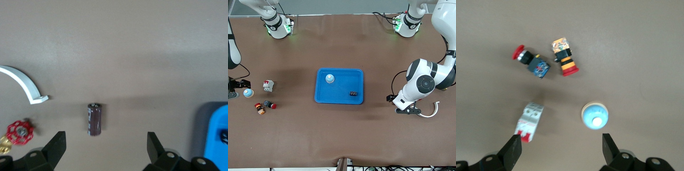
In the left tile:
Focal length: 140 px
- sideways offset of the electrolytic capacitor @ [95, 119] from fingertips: 3 cm to the left.
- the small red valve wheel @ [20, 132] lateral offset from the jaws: 18 cm to the left.
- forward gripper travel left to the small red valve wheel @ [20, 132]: 11 cm.
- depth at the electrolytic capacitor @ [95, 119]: 27 cm.
